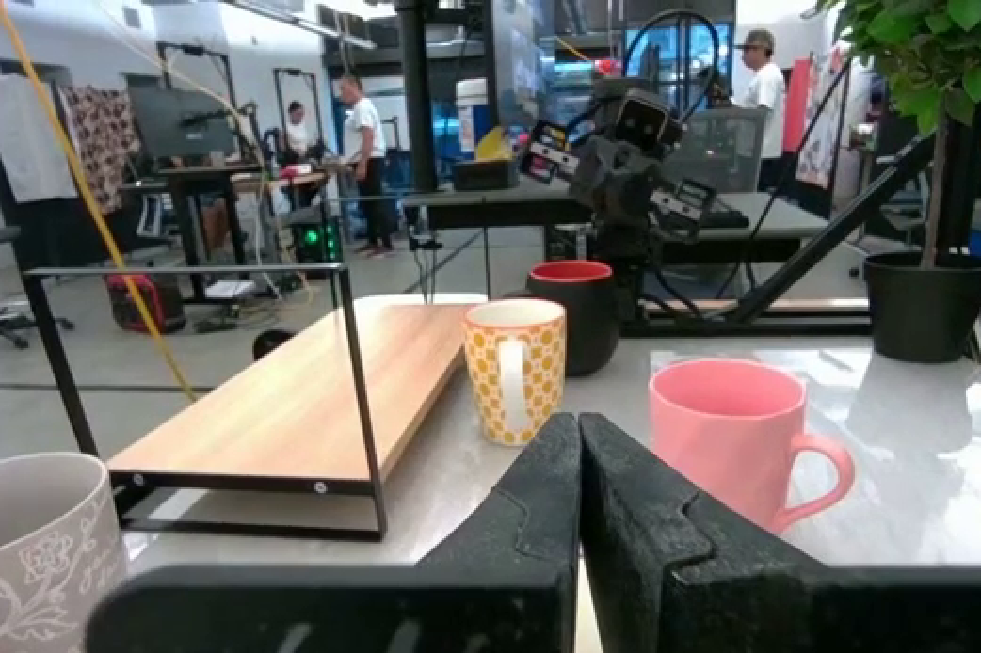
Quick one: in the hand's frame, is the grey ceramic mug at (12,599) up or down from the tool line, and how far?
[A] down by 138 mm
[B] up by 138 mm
[A] down by 138 mm
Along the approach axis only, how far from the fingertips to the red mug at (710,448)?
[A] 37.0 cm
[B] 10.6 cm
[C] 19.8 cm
[C] 19.8 cm
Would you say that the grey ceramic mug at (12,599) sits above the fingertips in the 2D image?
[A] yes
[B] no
[B] no
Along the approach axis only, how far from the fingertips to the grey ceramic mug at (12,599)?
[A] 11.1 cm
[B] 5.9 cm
[A] 11.1 cm
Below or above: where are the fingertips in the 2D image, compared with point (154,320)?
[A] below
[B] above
[A] below
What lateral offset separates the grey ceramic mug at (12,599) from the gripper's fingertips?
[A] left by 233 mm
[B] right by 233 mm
[A] left by 233 mm
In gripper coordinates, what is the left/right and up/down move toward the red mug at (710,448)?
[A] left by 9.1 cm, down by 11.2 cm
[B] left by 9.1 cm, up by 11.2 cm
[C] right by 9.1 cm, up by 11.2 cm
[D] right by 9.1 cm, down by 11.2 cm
[D] right by 9.1 cm, down by 11.2 cm
